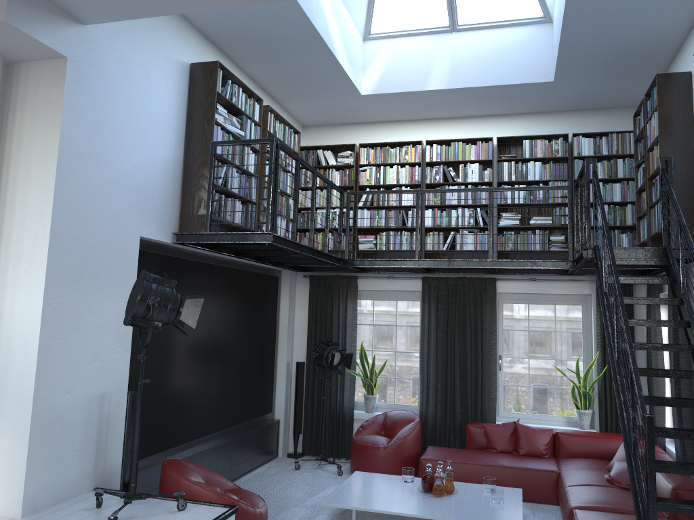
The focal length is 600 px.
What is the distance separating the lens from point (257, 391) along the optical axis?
7.37 meters

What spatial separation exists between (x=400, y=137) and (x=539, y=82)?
2.07m

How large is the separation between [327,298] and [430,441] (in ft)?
7.32

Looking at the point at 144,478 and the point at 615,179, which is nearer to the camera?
the point at 144,478

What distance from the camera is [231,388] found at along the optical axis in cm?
669

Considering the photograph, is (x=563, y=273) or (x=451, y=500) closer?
(x=451, y=500)

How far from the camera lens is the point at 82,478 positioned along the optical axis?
4.23 m

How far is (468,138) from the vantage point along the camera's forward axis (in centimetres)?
767

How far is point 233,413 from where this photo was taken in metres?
6.74

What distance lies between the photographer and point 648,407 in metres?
6.95

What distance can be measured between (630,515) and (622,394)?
138 cm

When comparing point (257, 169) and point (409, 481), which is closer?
point (409, 481)

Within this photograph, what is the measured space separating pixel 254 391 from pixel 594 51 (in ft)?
17.5

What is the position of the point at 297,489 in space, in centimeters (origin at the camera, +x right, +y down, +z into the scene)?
(-52, 269, 638)

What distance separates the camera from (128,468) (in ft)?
14.6

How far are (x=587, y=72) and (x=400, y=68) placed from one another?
2.11 metres

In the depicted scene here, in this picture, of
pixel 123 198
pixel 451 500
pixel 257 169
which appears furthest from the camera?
pixel 257 169

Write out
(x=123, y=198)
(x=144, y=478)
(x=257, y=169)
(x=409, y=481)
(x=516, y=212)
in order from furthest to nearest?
1. (x=516, y=212)
2. (x=257, y=169)
3. (x=409, y=481)
4. (x=144, y=478)
5. (x=123, y=198)

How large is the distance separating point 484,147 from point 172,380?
183 inches

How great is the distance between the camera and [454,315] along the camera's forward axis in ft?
25.0

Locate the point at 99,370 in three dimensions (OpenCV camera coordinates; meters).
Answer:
(-1.82, 0.99, 4.41)

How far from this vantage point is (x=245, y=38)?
19.5ft

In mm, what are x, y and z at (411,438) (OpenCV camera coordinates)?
(730, 2310, 6846)
